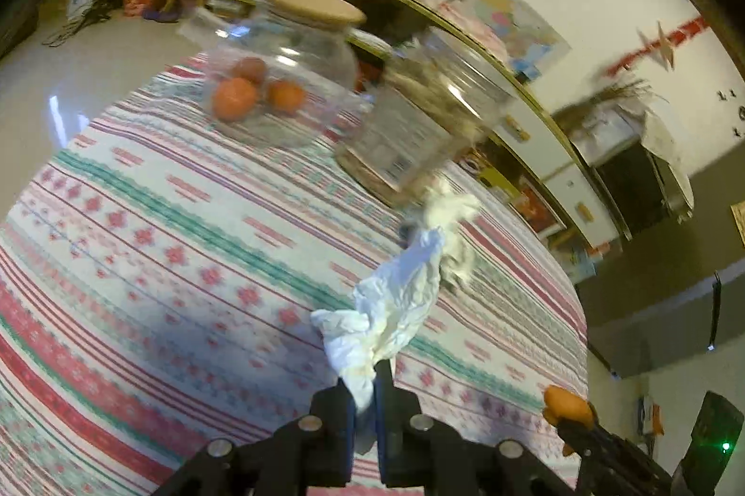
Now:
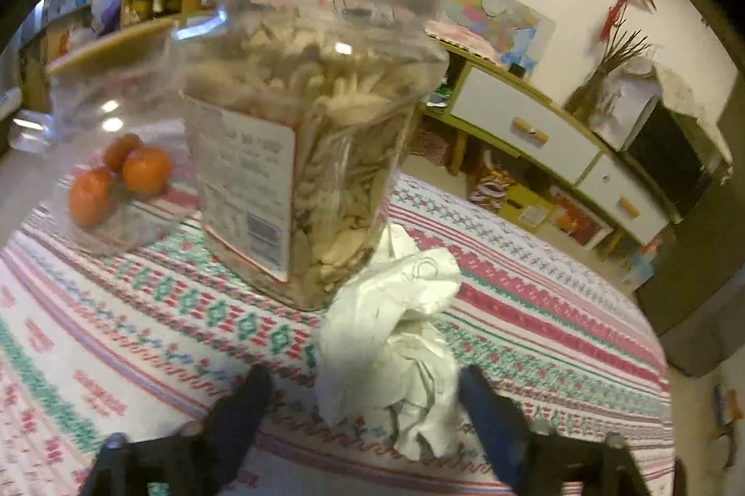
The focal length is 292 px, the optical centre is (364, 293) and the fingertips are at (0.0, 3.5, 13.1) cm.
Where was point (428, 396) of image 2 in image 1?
[461, 257]
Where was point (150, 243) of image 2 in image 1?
[293, 146]
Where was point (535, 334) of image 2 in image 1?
[500, 260]
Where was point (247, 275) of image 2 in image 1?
[366, 182]
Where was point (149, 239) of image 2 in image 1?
[291, 143]
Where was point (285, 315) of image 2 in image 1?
[385, 209]
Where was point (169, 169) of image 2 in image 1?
[301, 101]
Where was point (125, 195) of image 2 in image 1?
[264, 107]
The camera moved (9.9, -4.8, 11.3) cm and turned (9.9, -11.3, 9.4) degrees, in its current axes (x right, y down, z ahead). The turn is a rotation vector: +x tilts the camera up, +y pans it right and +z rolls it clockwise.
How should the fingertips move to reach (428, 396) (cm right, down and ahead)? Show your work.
Same point in image 1: (461, 257)
Lens distortion: too large to triangulate
Depth by eye ≈ 10.5 cm
Right of the camera ≈ 2.5 cm
Down from the camera ≈ 3.9 cm
From the fingertips = (right, down, depth) - fingertips = (2.5, 3.9, 10.5) - (0.0, 3.5, 13.1) = (2.5, 0.4, -2.6) cm
Between the fingers? maybe
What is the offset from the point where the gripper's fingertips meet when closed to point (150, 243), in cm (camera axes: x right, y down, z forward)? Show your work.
Same point in image 1: (293, 146)
Lens distortion: too large to triangulate
Depth by eye ≈ 13.8 cm
Right of the camera ≈ -12.8 cm
Down from the camera ≈ -3.0 cm
From the fingertips = (right, down, depth) - fingertips = (-12.8, -3.0, 13.8) - (0.0, 3.5, 13.1) = (-12.8, -6.5, 0.7) cm
Between the fingers? no
